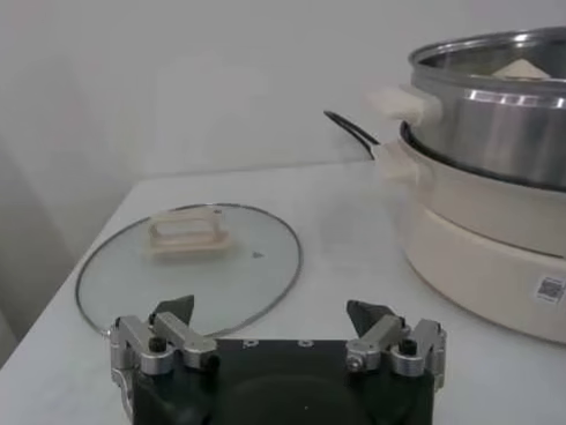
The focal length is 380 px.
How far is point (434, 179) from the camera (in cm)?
33.4
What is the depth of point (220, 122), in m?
0.670
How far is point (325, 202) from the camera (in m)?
0.579
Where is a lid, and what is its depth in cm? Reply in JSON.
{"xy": [228, 261], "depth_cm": 46.5}
